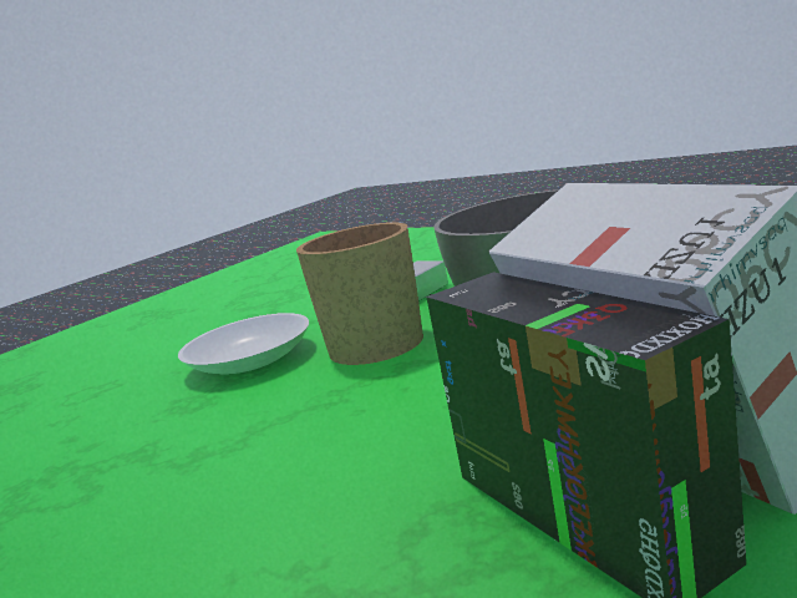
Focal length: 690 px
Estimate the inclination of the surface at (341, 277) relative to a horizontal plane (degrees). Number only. 87
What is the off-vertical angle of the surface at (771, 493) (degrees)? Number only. 21
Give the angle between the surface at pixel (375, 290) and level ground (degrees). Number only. 87
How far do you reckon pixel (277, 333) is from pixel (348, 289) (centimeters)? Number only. 11.8
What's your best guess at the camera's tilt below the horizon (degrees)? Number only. 16
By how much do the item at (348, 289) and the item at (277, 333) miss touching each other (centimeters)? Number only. 1.3
